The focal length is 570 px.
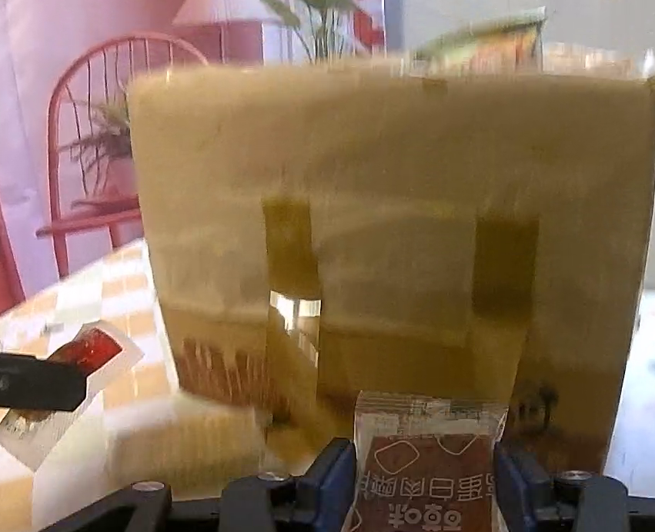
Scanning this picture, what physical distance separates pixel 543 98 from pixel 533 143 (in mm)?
19

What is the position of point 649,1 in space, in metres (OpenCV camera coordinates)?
(0.863, -0.770, 1.299)

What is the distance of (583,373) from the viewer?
0.816ft

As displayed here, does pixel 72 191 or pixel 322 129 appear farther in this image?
pixel 72 191

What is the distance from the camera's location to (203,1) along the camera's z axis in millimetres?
1143

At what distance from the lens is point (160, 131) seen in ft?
1.029

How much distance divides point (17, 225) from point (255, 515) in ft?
3.660

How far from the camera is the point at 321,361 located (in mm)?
317

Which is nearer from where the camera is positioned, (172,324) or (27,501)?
(27,501)

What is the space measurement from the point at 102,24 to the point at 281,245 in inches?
38.14

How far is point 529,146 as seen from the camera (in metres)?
0.221

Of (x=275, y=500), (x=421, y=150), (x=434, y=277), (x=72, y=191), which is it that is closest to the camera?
(x=275, y=500)

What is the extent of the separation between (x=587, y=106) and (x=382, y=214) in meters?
0.105

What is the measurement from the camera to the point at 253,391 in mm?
361

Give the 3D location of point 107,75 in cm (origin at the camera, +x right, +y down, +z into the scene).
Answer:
(-45.4, -38.5, 106.0)

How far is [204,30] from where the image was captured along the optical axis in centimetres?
116.6

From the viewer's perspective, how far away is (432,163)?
0.797ft

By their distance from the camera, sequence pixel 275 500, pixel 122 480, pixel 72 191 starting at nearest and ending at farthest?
1. pixel 275 500
2. pixel 122 480
3. pixel 72 191

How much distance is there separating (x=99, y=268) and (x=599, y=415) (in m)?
0.604

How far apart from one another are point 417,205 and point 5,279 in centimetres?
102.2

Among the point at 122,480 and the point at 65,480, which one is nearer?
the point at 122,480

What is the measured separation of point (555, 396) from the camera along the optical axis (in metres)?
0.260

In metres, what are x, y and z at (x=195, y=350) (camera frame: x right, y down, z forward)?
(-0.089, 0.055, 0.374)
